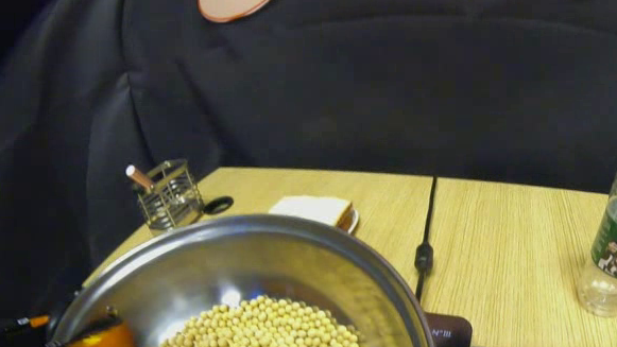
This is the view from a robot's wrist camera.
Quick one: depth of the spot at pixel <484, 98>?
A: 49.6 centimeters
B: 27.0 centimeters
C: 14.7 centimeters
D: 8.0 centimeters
A

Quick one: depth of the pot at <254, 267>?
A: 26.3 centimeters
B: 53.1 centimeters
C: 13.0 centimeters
A

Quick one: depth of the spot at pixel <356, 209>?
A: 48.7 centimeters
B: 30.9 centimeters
A

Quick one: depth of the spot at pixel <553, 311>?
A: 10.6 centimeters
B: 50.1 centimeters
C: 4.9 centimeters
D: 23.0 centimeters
D

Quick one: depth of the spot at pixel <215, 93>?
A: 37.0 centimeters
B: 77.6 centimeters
B

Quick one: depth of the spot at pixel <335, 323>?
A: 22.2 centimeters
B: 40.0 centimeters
A

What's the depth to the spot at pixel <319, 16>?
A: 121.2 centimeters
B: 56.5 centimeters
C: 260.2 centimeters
B

